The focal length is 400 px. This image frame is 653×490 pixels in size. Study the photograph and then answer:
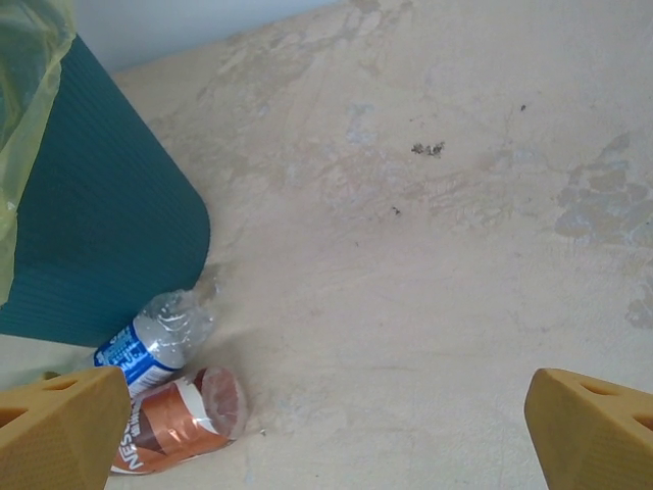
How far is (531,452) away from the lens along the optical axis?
0.27 m

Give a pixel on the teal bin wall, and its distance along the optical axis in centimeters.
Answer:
(93, 204), 25.6 centimeters

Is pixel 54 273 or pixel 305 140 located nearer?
pixel 54 273

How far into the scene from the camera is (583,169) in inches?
13.69

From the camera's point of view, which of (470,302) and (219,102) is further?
(219,102)

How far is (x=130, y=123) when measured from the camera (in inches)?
11.57

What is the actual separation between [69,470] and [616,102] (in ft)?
1.53

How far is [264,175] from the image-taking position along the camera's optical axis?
0.43m

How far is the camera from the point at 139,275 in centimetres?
31.5

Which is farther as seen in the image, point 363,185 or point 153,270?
point 363,185

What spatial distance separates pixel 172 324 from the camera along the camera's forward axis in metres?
0.31

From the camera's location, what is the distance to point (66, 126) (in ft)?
0.75

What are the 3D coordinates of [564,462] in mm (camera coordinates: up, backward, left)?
(-44, -80, -48)

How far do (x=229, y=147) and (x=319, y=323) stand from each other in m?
0.23

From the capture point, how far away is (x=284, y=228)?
0.39 m

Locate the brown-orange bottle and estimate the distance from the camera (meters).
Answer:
(179, 419), 0.271 meters

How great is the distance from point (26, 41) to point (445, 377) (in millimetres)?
326

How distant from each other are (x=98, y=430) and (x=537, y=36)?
505mm

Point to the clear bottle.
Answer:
(154,338)

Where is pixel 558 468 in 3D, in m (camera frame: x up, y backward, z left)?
(-0.046, -0.082, -0.048)
